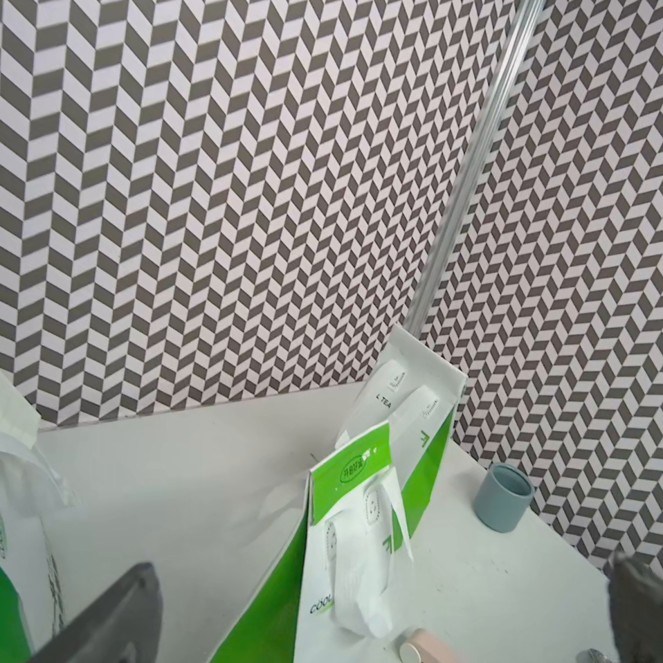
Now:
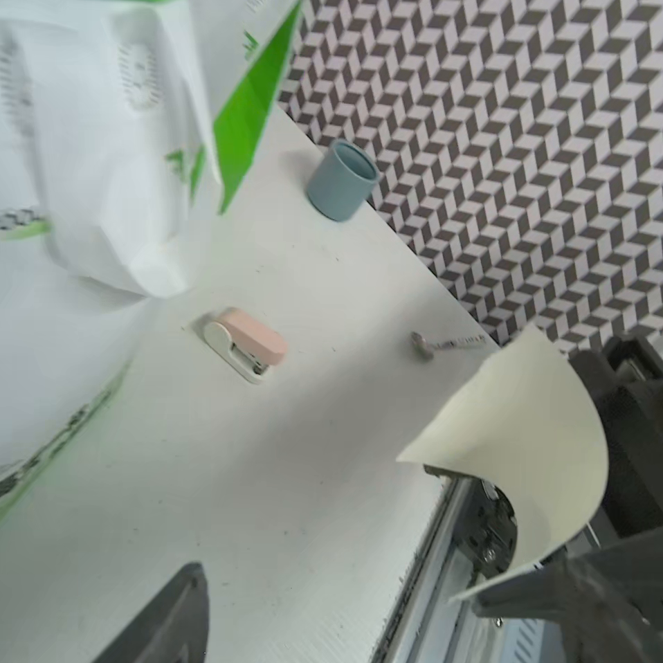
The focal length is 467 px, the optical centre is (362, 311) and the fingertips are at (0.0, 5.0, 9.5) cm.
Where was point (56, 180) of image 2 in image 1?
[339, 580]
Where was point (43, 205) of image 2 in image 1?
[333, 593]
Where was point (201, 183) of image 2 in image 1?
[399, 549]
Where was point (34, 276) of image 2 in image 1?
[325, 631]
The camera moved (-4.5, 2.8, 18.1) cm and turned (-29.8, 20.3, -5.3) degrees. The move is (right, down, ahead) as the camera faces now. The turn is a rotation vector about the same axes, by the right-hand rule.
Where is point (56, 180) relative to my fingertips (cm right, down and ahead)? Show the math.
Same point in image 1: (339, 580)
Lens distortion: small, but non-square pixels can throw off triangulation
Estimated depth: about 14.8 cm
Right of the camera: about -9.8 cm
Down from the camera: about -3.9 cm
From the fingertips = (right, down, depth) - fingertips = (-9.8, -3.9, 14.8) - (0.0, 5.0, 9.5) = (-9.8, -8.9, 5.3) cm
Is that point where the fingertips would close? no
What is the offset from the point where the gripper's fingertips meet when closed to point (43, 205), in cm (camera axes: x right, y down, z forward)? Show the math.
Same point in image 1: (333, 593)
Lens distortion: small, but non-square pixels can throw off triangulation
Estimated depth: about 15.0 cm
Right of the camera: about -10.3 cm
Down from the camera: about -3.2 cm
From the fingertips = (right, down, depth) - fingertips = (-10.3, -3.2, 15.0) - (0.0, 5.0, 9.5) = (-10.3, -8.2, 5.5) cm
Is that point where the fingertips would close? no
